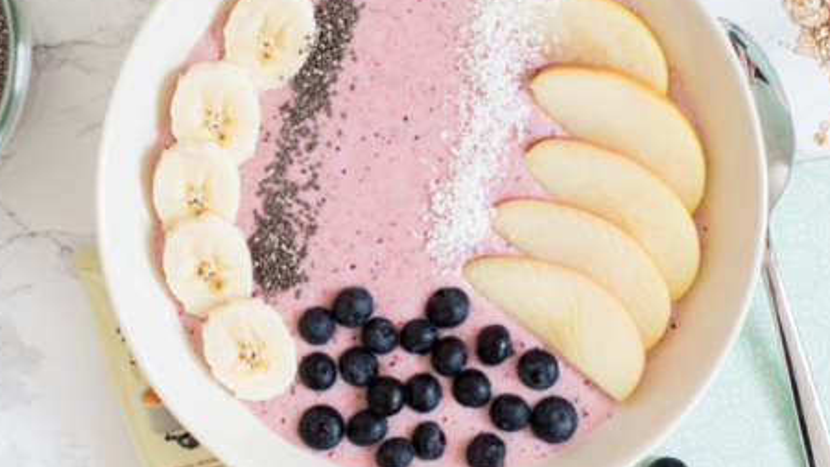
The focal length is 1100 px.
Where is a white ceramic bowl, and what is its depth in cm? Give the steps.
Pixel: (668, 360)
Edges: (104, 155), (762, 239)
Size in the image = √((762 − 104)² + (239 − 155)²) = 663 px
Real size ≈ 19.6 cm
Depth = focal length × real size / size in the image = 1100 × 19.6 / 663 = 32.5 cm
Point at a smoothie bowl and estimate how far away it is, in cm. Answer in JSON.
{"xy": [430, 196], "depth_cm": 32.8}
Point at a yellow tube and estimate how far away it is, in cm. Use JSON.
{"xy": [174, 455], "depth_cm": 33.9}
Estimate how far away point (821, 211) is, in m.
0.356
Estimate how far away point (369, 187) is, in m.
0.330
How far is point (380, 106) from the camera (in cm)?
33.0
